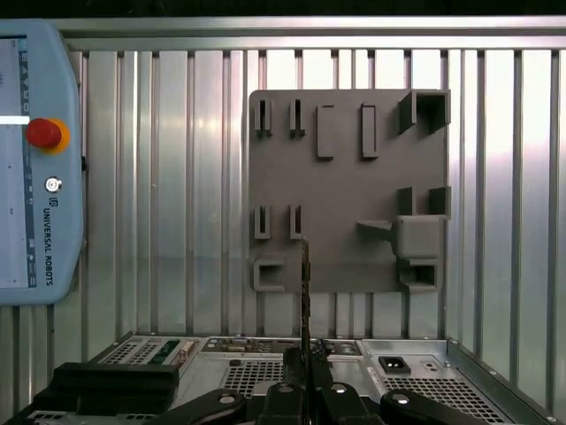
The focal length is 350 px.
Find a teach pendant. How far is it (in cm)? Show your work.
Position in the image: (34, 160)
Opposite edges: (42, 20), (42, 304)
Apparent span = 304 - 20 = 284 px
Physical span ≈ 28.9 cm
Distance from the camera = focal length × physical span / apparent span = 350 × 28.9 / 284 = 35.6 cm
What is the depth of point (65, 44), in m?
0.366
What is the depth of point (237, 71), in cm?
38.1
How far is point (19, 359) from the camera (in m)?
0.386
